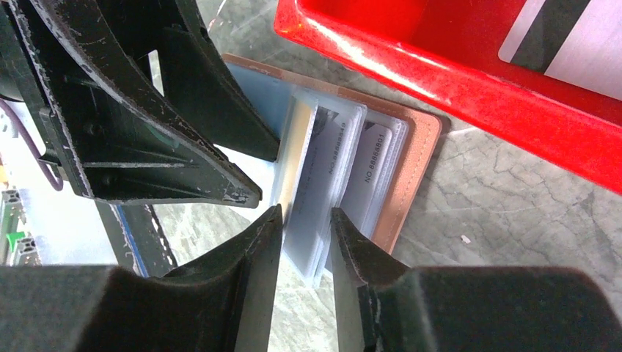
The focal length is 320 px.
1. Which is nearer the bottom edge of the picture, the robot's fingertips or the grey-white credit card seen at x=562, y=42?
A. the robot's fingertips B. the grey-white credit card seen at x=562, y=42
A
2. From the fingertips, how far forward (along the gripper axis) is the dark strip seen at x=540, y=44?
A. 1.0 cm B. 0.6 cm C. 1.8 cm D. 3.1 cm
D
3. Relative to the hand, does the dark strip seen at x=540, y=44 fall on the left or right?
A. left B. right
B
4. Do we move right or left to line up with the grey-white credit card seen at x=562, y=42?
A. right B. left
A
